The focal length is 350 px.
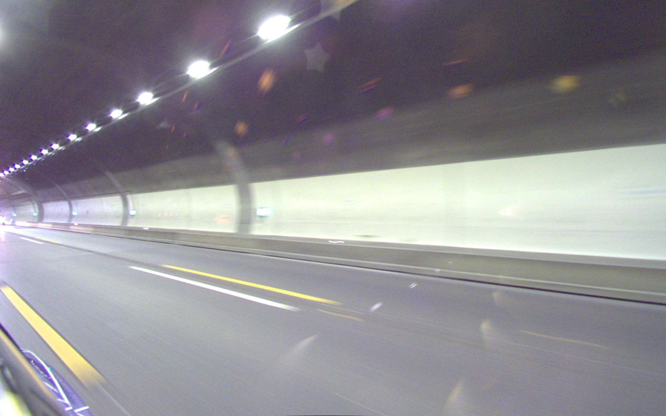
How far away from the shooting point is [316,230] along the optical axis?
668 inches

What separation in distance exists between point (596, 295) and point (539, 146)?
6.11 m

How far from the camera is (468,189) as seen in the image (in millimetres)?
12140

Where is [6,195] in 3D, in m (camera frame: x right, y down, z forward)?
(-57.93, -2.10, 62.34)

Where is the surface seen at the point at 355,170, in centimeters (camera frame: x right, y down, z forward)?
(117, -154, 1498)

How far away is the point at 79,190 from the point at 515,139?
148 ft

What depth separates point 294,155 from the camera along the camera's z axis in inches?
652

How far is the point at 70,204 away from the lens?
45.4m

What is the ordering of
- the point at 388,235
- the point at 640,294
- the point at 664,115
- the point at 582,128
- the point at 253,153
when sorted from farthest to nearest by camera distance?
the point at 253,153 → the point at 388,235 → the point at 582,128 → the point at 664,115 → the point at 640,294

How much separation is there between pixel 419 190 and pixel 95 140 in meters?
24.0

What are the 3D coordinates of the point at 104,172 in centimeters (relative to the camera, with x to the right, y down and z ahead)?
(-2026, -300, 3145)

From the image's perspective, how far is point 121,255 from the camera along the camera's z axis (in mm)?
15164

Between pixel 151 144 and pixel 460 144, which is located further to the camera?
pixel 151 144

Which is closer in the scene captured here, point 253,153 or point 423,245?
point 423,245

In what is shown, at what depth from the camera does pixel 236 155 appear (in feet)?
62.7

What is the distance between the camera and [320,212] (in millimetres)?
16867

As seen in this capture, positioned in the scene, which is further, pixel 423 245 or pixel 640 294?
pixel 423 245

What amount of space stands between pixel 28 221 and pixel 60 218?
1828 centimetres

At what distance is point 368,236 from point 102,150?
2407 centimetres

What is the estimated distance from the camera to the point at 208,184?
22.7 m

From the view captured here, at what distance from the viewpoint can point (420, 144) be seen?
1265 centimetres

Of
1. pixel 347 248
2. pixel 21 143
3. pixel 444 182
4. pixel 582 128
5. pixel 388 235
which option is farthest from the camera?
pixel 21 143

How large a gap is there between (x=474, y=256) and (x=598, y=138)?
4.83 meters
